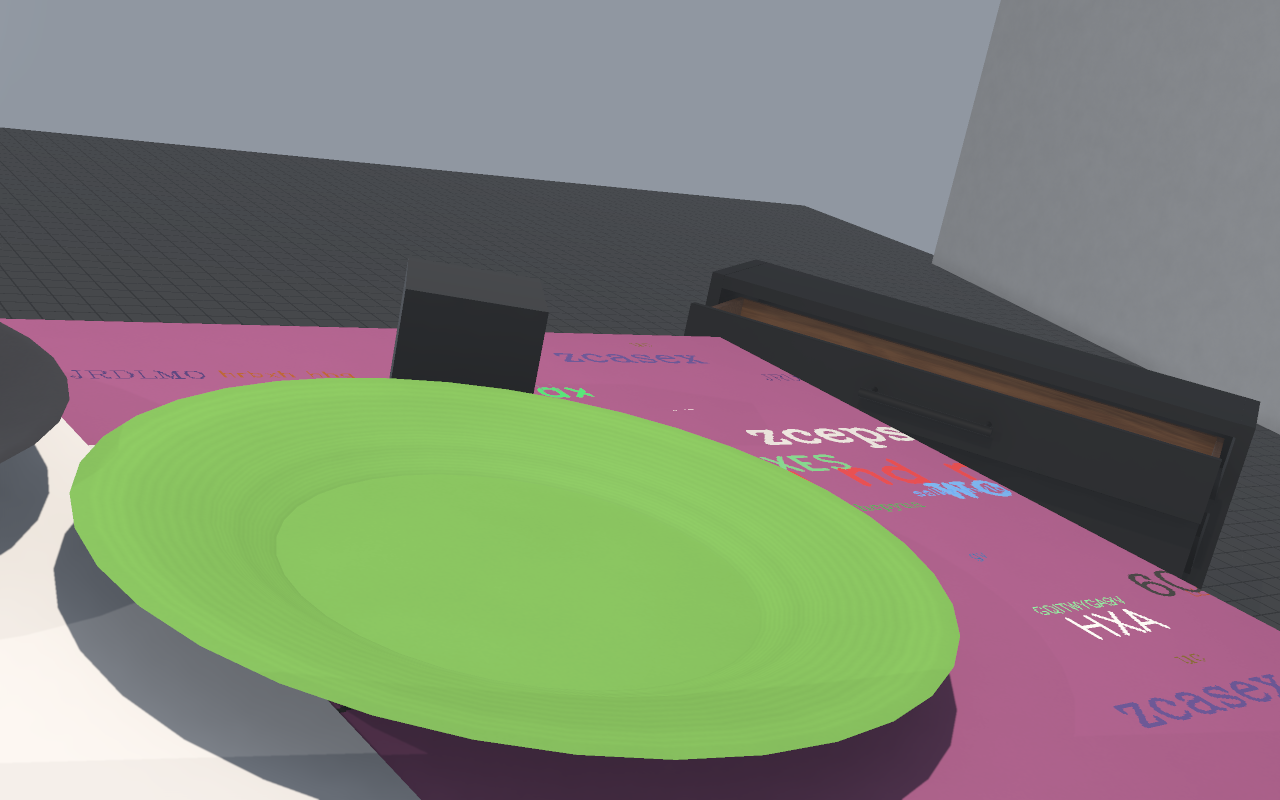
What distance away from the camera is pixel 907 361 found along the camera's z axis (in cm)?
187.9

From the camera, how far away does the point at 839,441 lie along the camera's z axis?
436 mm

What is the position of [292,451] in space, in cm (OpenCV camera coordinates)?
(-7.4, 1.1, 31.3)

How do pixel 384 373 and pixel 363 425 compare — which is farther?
pixel 384 373

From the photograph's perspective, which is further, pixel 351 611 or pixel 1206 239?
pixel 1206 239

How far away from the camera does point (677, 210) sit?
5523mm

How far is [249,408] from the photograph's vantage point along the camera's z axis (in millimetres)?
322

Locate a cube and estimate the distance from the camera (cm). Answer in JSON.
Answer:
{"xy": [469, 327], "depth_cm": 36.4}

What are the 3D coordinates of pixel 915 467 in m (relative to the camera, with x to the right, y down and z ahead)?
(0.080, 0.020, 0.426)

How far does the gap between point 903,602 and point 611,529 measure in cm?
6.7

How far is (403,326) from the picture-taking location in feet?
1.187

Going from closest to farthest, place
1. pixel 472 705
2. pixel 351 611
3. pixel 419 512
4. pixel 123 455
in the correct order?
1. pixel 472 705
2. pixel 351 611
3. pixel 123 455
4. pixel 419 512

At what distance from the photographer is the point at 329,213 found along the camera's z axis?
4.202 m

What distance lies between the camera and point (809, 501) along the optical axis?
337mm

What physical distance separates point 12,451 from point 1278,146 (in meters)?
4.261

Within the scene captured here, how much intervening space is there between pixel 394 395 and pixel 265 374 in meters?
0.056

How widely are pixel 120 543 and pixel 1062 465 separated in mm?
1516

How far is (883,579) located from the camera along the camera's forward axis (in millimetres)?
302
